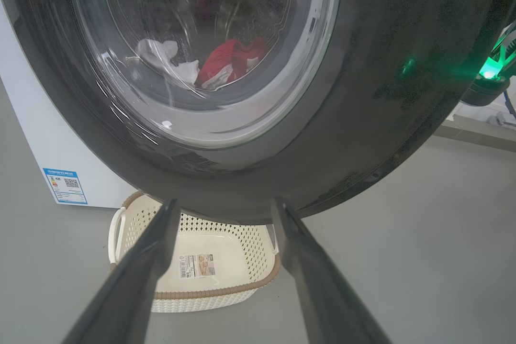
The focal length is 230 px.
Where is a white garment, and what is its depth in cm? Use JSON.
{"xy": [181, 74], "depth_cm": 42.6}
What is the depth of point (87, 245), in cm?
51.6
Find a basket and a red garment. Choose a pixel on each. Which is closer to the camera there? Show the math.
Basket: pixel (226, 247), depth ≈ 57.3 cm
Red garment: pixel (235, 58), depth ≈ 43.6 cm
Compare the depths: 43.6 < 57.3
Closer: red garment
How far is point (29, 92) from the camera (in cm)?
36.1
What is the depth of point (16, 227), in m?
0.510
